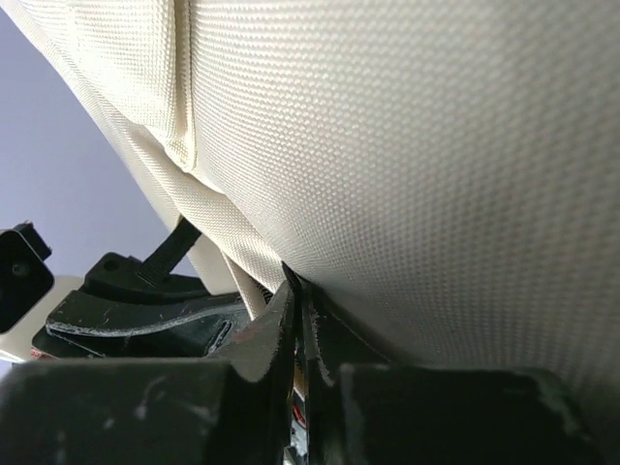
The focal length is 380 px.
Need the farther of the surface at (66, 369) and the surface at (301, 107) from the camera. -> surface at (301, 107)
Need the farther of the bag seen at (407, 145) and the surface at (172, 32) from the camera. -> surface at (172, 32)
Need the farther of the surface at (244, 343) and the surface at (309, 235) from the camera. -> surface at (309, 235)
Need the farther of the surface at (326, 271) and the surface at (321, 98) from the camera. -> surface at (326, 271)
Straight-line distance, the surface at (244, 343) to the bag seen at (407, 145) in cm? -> 5.5
